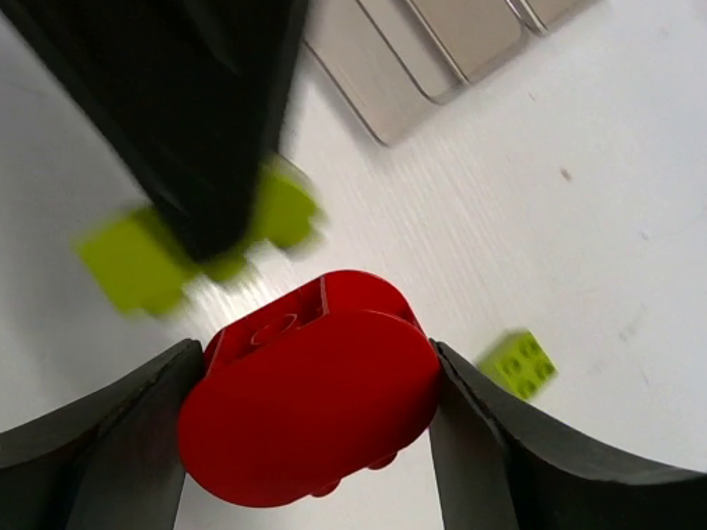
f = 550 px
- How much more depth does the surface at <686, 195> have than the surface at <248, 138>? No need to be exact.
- 310 mm more distance.
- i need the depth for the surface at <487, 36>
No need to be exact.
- Close to 366 mm.
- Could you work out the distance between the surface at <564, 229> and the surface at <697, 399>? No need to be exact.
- I get 154 mm.
